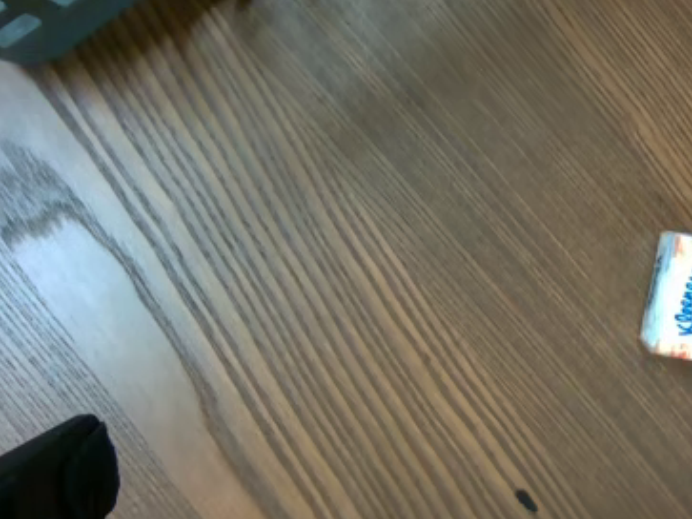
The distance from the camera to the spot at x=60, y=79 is 31 centimeters.
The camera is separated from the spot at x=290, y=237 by 30 centimeters.
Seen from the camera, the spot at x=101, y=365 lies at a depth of 31 centimeters.
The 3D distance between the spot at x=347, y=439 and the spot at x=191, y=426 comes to 7 centimeters.
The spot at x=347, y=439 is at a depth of 30 centimeters.
